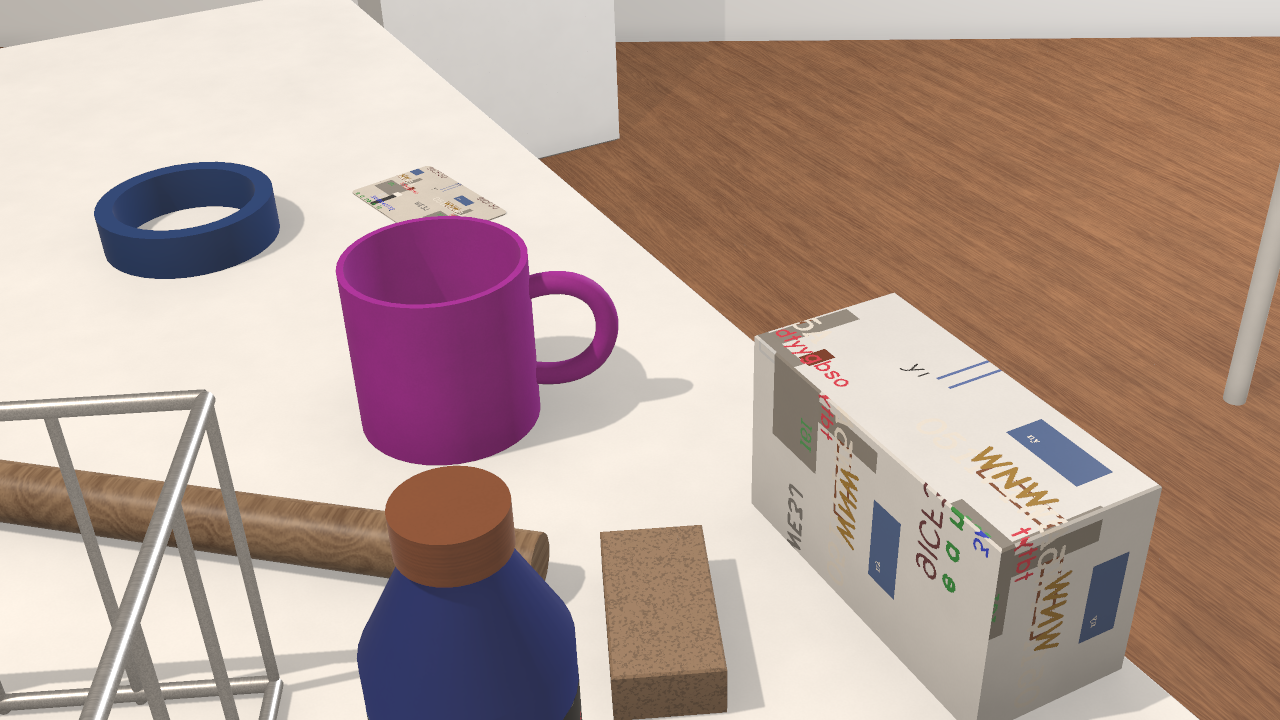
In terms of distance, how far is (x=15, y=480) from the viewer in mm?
545

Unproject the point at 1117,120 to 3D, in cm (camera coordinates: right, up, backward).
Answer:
(88.1, 44.2, -253.8)

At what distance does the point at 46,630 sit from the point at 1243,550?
4.493 ft

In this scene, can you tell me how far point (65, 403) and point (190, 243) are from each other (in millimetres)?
329

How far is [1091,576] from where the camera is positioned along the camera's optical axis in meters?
0.437

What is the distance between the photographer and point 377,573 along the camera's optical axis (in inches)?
20.30

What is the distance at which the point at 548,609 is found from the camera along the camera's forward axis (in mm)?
344

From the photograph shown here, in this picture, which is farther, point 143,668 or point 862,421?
point 862,421

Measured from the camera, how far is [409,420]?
574mm

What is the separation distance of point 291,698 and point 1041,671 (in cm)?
25.4

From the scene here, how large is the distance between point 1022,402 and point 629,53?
8.289 ft

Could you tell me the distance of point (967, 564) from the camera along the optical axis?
42.6 centimetres

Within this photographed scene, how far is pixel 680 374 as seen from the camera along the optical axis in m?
0.638

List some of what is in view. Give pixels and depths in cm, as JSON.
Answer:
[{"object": "mug", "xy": [456, 350], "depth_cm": 55.6}]

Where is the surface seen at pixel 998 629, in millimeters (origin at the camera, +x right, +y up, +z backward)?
(111, -84, -427)

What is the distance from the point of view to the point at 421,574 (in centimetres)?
32.2

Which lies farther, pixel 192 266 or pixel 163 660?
pixel 192 266

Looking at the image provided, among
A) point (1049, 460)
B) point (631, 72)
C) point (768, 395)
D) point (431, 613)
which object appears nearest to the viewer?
point (431, 613)
